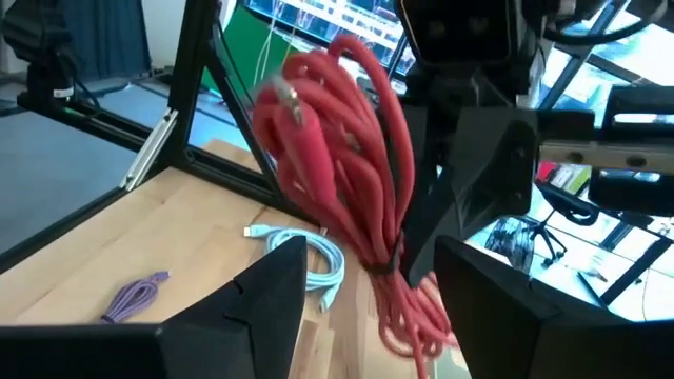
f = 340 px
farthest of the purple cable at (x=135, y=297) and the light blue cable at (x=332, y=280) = the light blue cable
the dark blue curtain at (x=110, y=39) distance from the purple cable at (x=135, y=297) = 116.1 in
